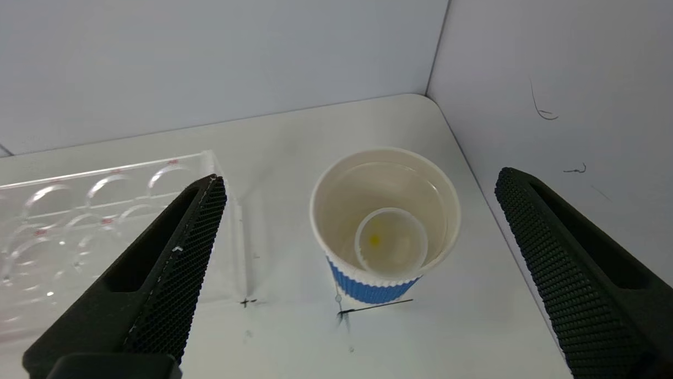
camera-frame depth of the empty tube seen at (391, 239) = 18 cm
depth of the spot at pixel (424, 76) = 35 cm
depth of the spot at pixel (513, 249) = 27 cm
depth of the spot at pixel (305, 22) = 28 cm
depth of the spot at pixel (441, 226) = 18 cm
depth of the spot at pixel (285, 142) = 33 cm
